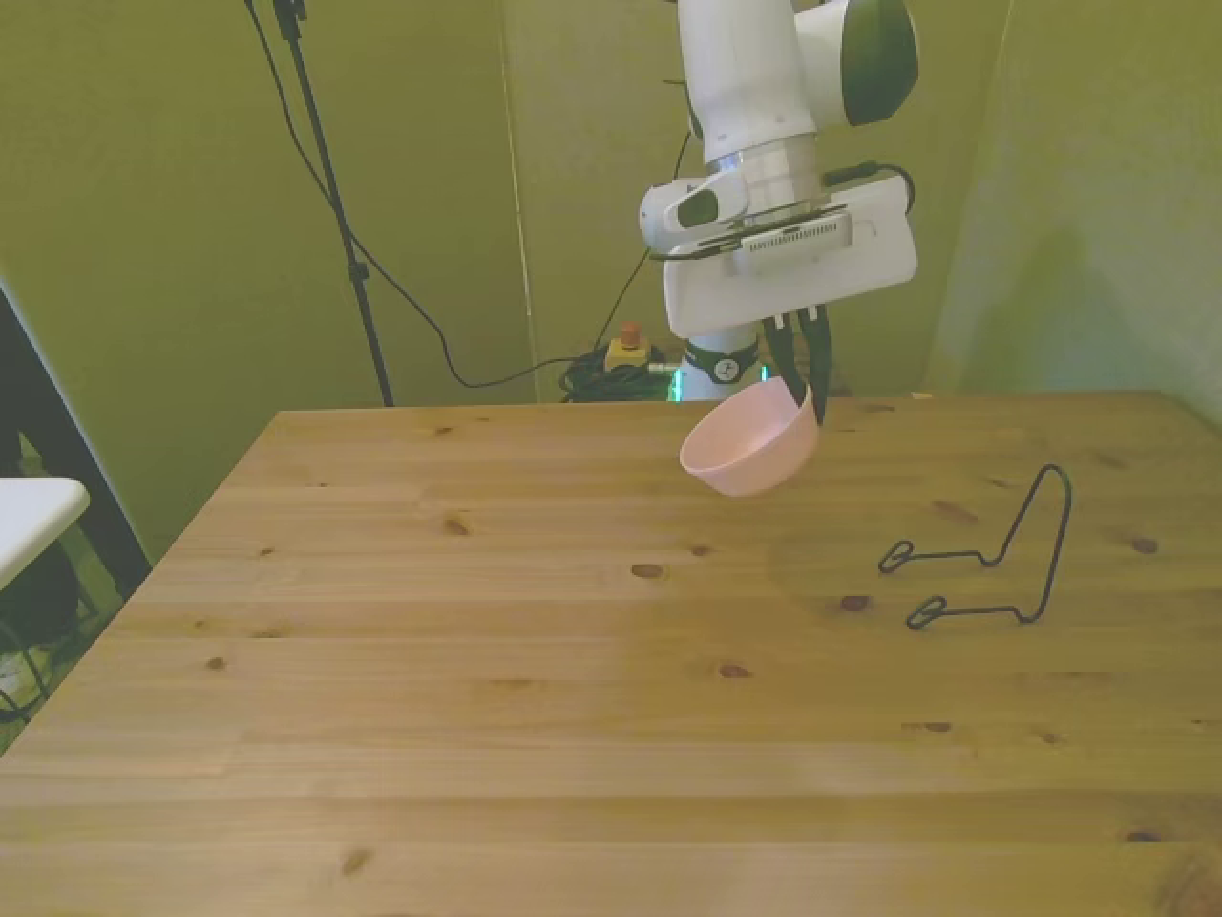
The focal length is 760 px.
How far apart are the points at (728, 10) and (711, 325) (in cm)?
21.9
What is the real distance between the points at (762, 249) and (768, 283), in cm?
2.7
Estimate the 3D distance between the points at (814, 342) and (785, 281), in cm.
5.6
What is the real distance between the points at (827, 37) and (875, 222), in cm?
14.9
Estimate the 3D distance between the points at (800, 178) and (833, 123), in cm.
10.8
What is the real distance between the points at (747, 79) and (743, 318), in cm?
17.1
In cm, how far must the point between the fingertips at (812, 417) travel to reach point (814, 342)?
6.5
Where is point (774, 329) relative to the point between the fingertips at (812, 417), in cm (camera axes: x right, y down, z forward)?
-3.9, -6.9, -2.9
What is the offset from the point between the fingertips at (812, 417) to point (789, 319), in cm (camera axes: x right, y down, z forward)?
-2.7, -7.6, -3.2
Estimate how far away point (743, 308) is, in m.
0.60
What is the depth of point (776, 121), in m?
0.54
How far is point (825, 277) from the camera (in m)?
0.59
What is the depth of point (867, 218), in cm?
57.8
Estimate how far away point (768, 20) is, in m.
0.52
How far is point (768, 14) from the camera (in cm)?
52.3
